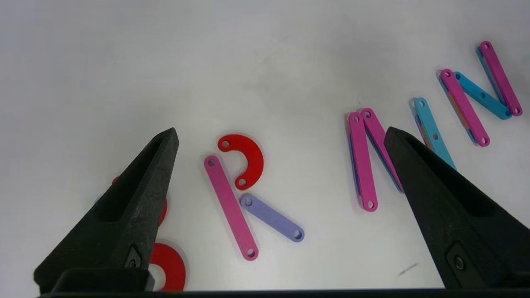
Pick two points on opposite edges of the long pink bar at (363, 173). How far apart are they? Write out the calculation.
Physical size ~ 13.0 cm
Opposite edges: (353, 112), (370, 211)
Size in the image = sqrt((370 - 353)**2 + (211 - 112)**2) = 100 px
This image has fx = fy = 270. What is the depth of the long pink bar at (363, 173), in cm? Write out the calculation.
Distance from the camera = focal length * physical size / size in the image = 270 * 13.0 / 100 = 35.1 cm
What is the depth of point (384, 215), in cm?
34.9
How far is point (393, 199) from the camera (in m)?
0.356
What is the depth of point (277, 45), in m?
0.367
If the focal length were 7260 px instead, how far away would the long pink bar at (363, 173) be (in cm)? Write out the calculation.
Distance from the camera = focal length * physical size / size in the image = 7260 * 13.0 / 100 = 943.8 cm
